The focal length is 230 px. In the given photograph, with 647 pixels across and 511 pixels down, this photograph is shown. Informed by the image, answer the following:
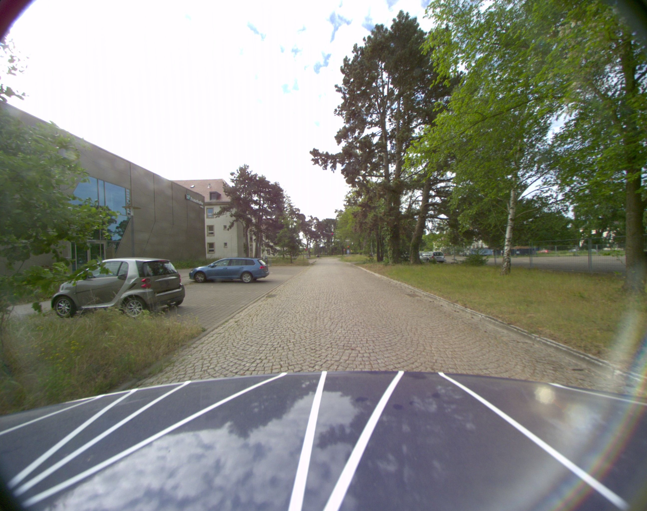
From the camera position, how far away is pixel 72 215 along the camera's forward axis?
383 centimetres

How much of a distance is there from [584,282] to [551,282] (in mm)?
1849

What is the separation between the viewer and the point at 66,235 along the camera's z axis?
3.24 metres

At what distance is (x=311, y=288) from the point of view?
11.2 meters

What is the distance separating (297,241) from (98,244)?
1221 inches

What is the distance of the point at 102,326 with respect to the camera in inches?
178

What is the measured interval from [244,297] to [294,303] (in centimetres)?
271

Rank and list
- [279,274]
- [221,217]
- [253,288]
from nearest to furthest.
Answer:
1. [253,288]
2. [279,274]
3. [221,217]

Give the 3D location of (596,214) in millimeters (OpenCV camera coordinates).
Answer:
(9558, -1536, 7985)

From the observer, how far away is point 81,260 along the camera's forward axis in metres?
3.66

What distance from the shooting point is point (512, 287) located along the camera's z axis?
8.25 meters

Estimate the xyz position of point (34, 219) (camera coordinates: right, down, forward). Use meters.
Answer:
(-4.06, -0.54, 3.17)

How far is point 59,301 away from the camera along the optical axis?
594 cm

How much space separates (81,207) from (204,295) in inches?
258

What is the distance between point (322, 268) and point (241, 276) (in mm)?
13215

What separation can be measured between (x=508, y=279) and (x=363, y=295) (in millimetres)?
5991

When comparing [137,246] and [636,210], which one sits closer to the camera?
[636,210]

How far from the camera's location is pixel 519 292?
7.37m

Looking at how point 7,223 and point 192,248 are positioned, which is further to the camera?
point 192,248

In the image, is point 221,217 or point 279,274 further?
point 221,217

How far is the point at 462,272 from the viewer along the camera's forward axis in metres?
13.7

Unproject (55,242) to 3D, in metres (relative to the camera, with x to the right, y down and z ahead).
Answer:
(-4.01, -0.22, 3.38)

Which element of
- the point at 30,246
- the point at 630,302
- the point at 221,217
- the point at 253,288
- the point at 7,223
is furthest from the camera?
the point at 221,217
